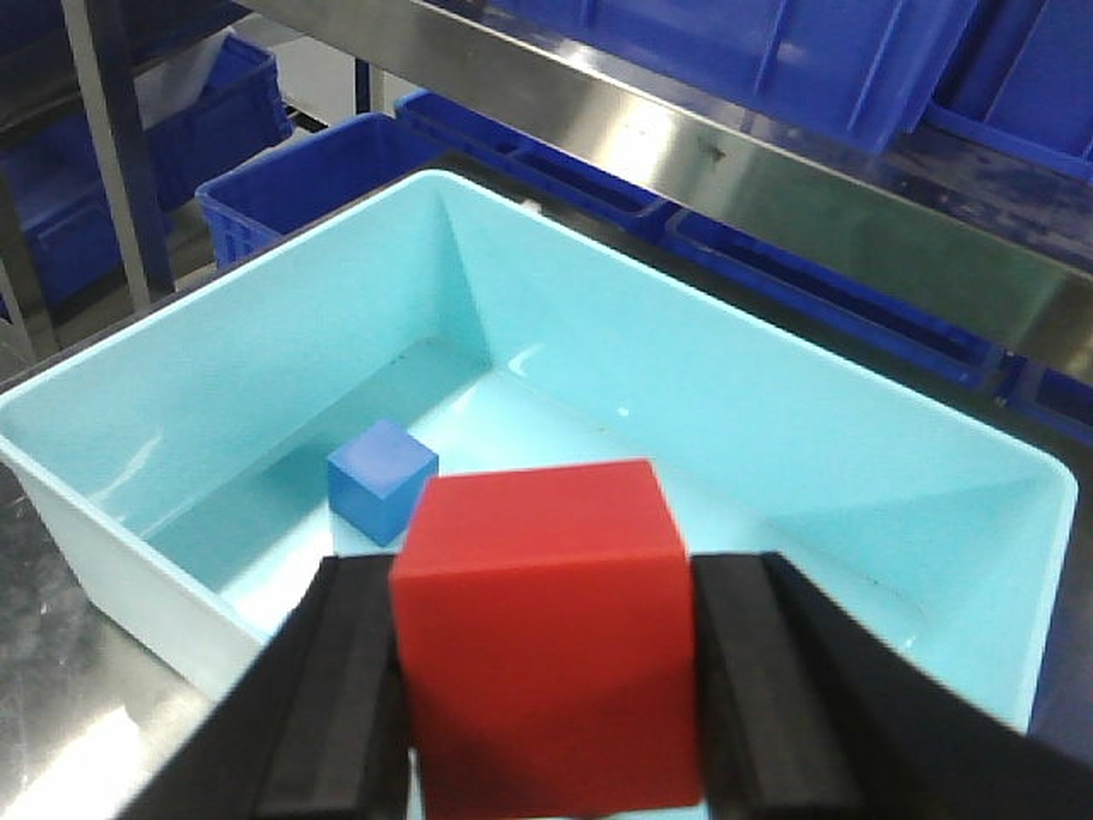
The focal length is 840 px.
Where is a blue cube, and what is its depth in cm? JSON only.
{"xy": [378, 479], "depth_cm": 35.9}
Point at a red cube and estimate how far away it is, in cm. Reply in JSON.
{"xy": [550, 639], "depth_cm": 9.6}
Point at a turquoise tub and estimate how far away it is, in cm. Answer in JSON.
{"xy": [103, 468], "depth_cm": 32.2}
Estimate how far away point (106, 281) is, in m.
1.344
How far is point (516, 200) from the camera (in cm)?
59.5
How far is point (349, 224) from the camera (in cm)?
38.5
